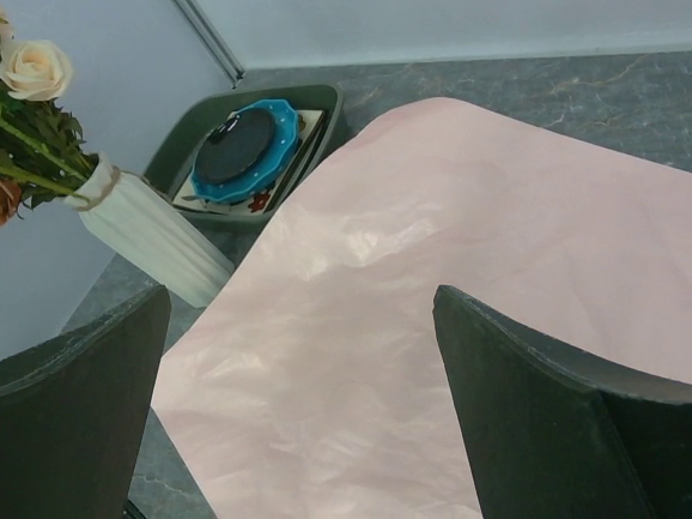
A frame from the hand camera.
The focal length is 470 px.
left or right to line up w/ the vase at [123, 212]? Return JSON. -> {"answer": "left"}
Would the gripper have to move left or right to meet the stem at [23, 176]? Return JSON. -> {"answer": "left"}
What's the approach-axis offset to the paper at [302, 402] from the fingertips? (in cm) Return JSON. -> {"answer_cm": 10.2}
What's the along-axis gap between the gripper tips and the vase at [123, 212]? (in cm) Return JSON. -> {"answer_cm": 26.3}
